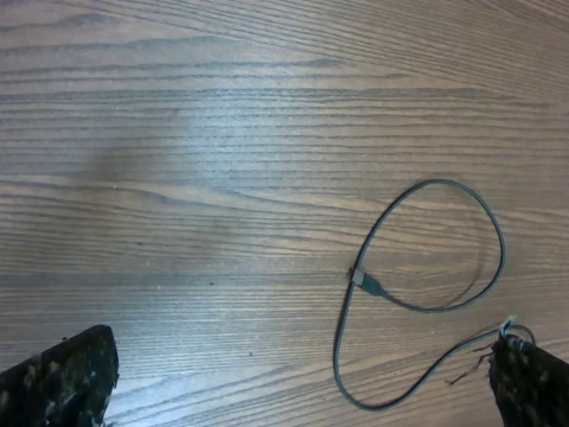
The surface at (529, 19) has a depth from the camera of 390 mm.
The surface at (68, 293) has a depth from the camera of 305 mm.
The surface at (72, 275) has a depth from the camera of 305 mm.
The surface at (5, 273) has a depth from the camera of 292 mm.
